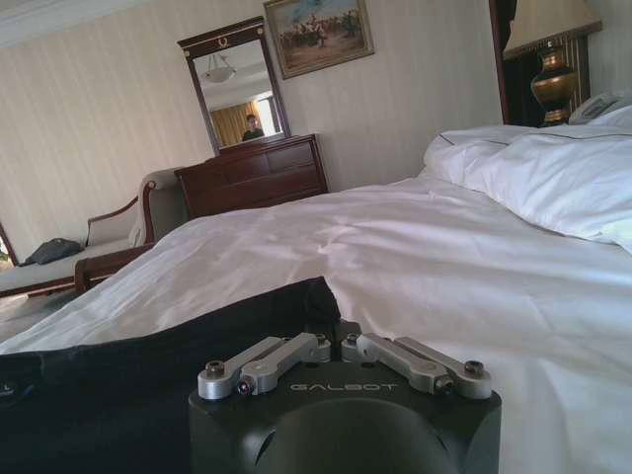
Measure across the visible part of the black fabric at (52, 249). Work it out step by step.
True size ≈ 47.6 cm
Endpoints: (26, 259), (76, 242)
Size in the image = √((76 − 26)² + (259 − 242)²) = 53 px
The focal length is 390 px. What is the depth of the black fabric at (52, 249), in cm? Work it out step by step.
Depth = focal length × true size ÷ size in the image = 390 × 47.6 ÷ 53 = 350.3 cm
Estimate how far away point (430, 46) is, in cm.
315.3
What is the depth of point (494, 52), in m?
3.123
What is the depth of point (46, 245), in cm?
339.8
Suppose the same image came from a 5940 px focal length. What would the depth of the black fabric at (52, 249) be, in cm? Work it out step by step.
Depth = focal length × true size ÷ size in the image = 5940 × 47.6 ÷ 53 = 5334.8 cm
